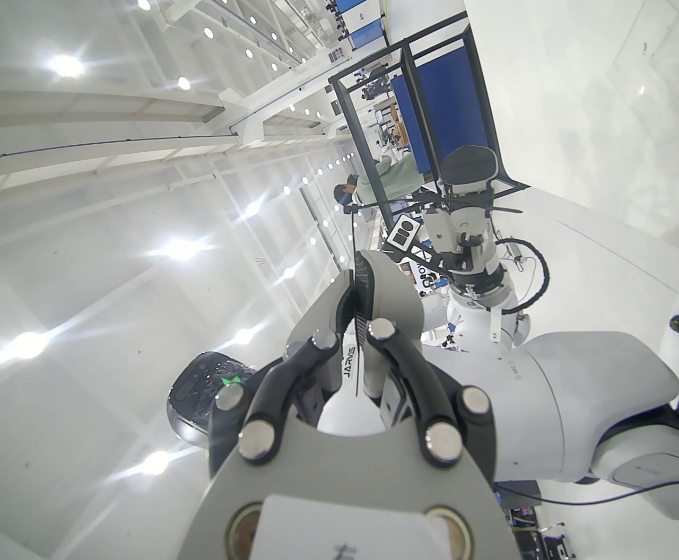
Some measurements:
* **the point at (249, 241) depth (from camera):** 423 cm
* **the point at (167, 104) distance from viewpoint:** 313 cm
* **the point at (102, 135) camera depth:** 262 cm
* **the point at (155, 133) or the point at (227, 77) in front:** the point at (155, 133)
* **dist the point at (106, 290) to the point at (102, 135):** 179 cm
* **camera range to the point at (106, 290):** 241 cm
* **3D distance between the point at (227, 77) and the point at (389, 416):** 556 cm
